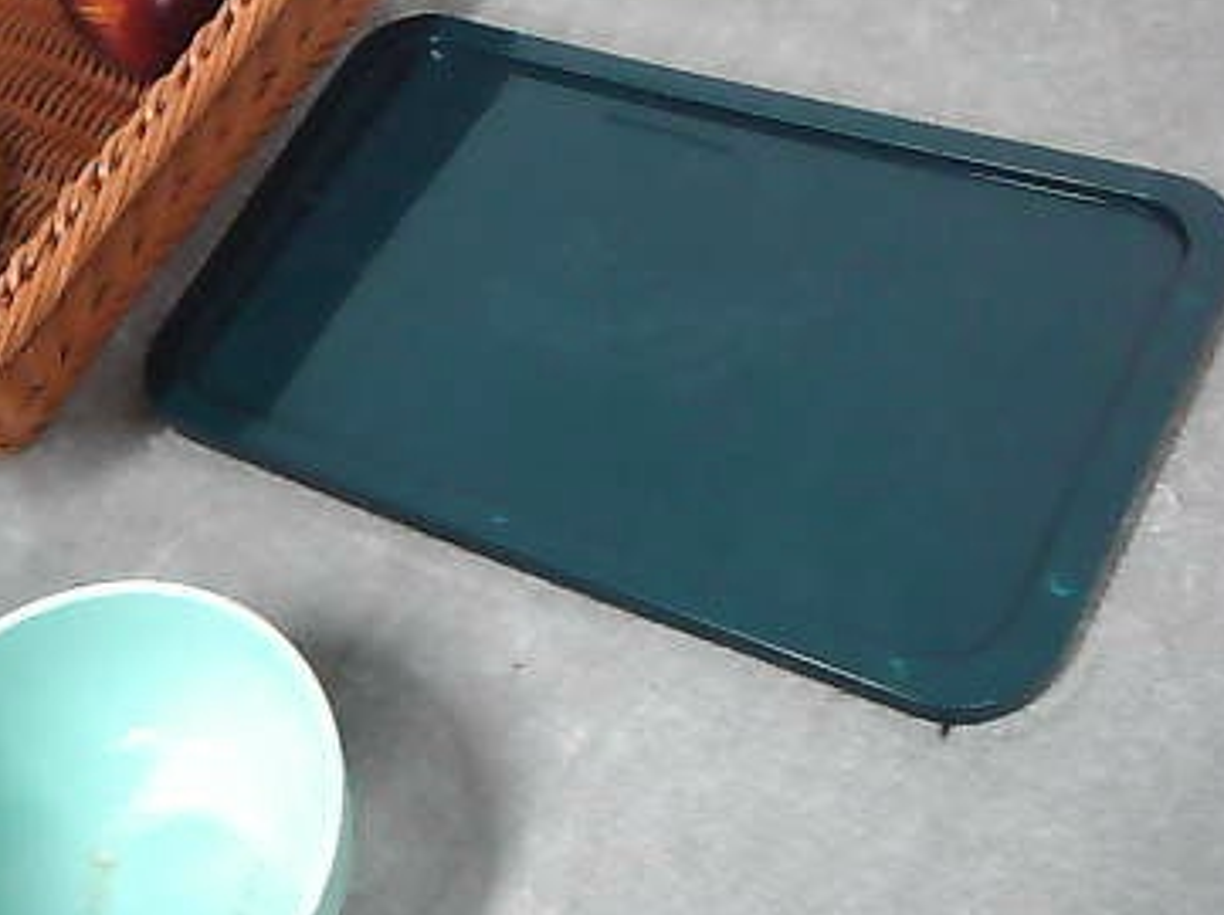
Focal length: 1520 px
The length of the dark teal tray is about 27.1 cm.
